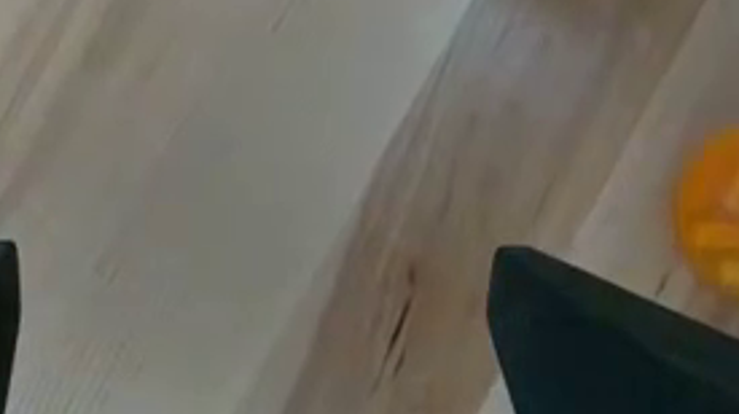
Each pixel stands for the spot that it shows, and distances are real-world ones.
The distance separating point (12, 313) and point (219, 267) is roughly 97 millimetres.
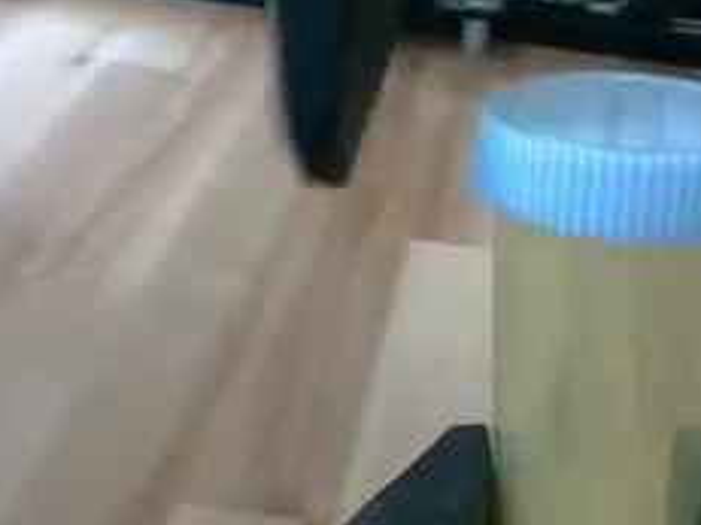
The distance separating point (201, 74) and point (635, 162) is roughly 458 millimetres.
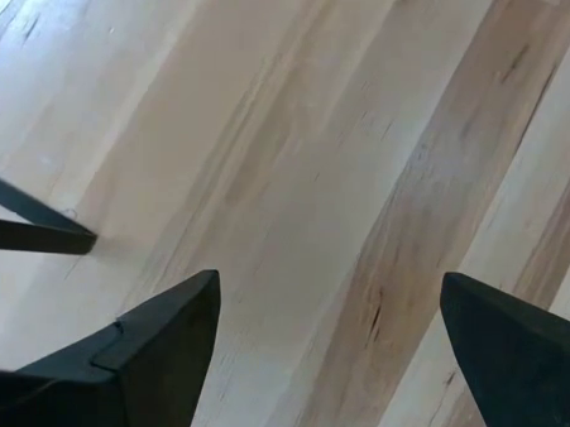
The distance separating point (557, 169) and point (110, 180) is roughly 220 millimetres.
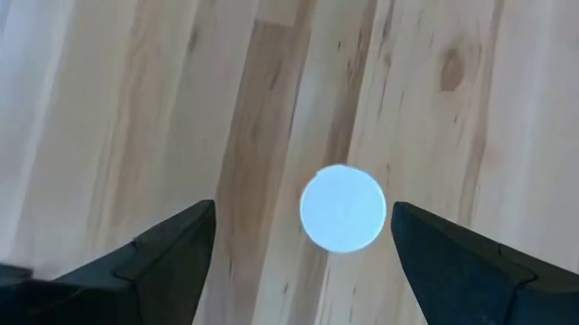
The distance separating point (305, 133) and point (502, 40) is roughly 167 millimetres.
